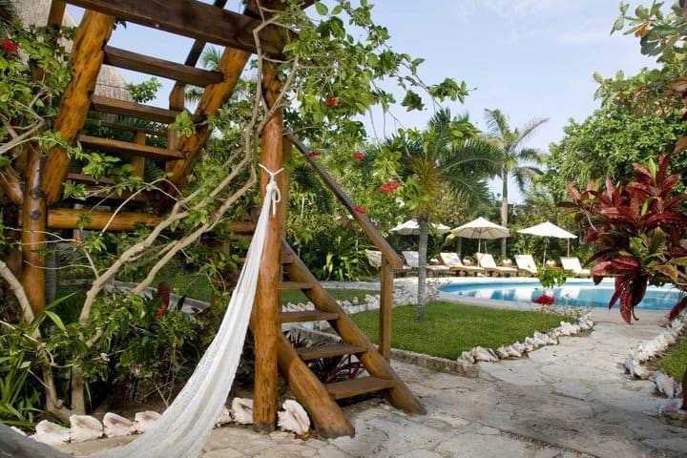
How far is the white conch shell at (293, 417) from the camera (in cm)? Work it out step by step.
Opposite edges: (293, 399), (293, 433)
Physical span ≈ 18.0 cm
Span in pixels = 433 - 399 = 34 px
Focal length ≈ 530 px
Distance from the camera = focal length · physical span / span in pixels = 530 · 18.0 / 34 = 280.6 cm
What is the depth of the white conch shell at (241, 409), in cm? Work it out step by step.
Opposite edges: (241, 397), (241, 424)
Physical span ≈ 14.9 cm
Span in pixels = 424 - 397 = 27 px
Distance from the camera = focal length · physical span / span in pixels = 530 · 14.9 / 27 = 292.5 cm
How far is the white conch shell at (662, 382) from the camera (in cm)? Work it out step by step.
Opposite edges: (650, 377), (677, 389)
Physical span ≈ 20.0 cm
Span in pixels = √((677 - 650)² + (389 - 377)²) = 30 px
Distance from the camera = focal length · physical span / span in pixels = 530 · 20.0 / 30 = 353.3 cm
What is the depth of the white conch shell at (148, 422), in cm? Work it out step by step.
Opposite edges: (134, 416), (160, 416)
Physical span ≈ 13.2 cm
Span in pixels = 160 - 134 = 26 px
Distance from the camera = focal length · physical span / span in pixels = 530 · 13.2 / 26 = 269.1 cm
